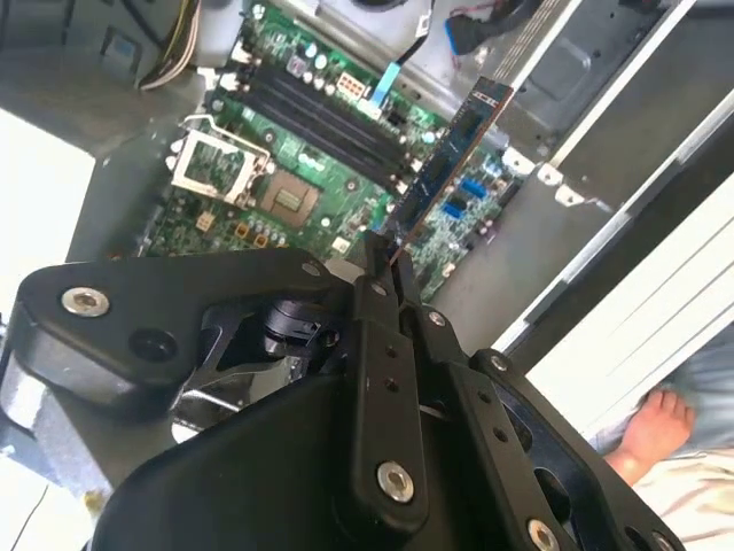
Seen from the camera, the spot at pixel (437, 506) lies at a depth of 7.0 cm.
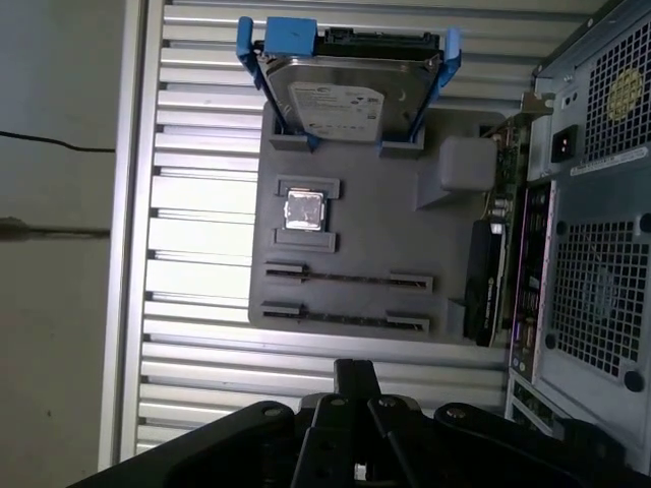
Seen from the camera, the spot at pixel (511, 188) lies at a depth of 27.9 cm.
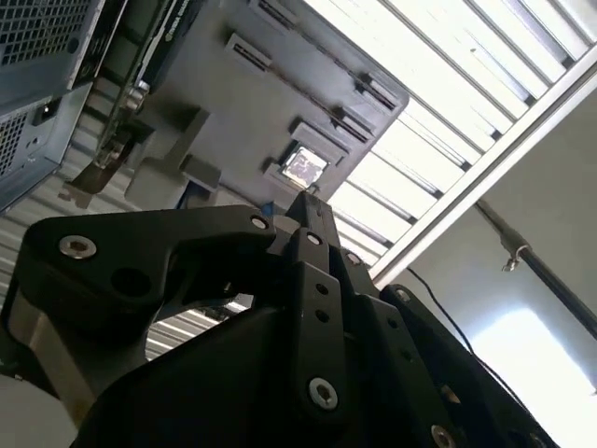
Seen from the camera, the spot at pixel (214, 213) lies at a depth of 10.5 cm.
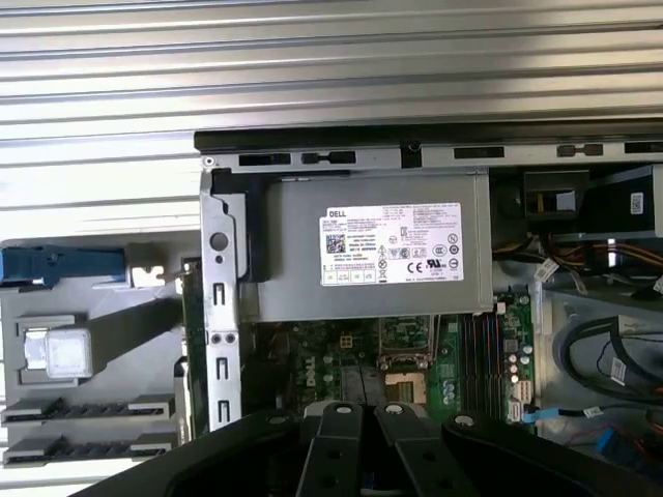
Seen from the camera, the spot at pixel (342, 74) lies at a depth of 37.6 cm.
